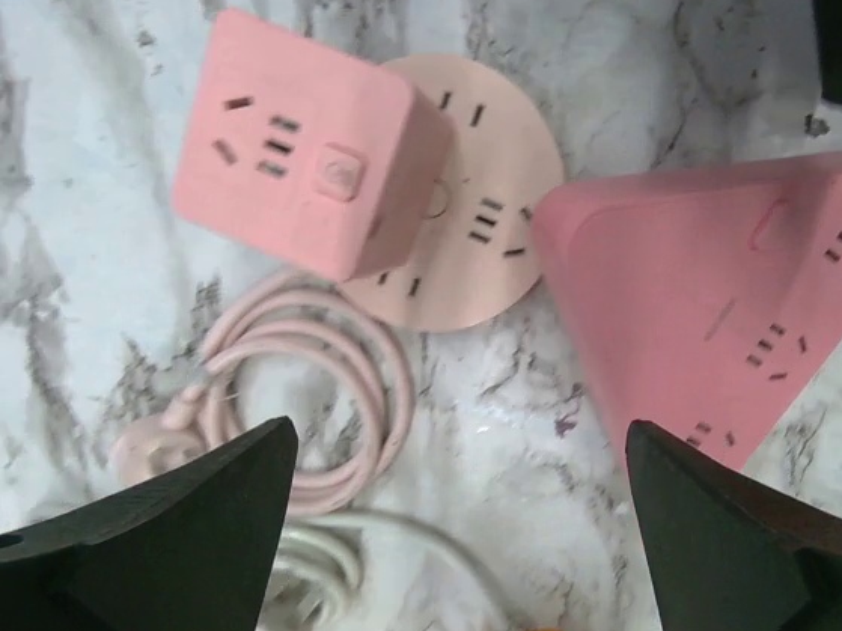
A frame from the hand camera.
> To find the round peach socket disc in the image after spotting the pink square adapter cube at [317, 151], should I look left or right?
Right
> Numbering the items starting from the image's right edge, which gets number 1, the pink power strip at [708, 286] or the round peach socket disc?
The pink power strip
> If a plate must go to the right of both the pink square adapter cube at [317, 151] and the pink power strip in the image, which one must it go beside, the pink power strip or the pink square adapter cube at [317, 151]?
The pink power strip
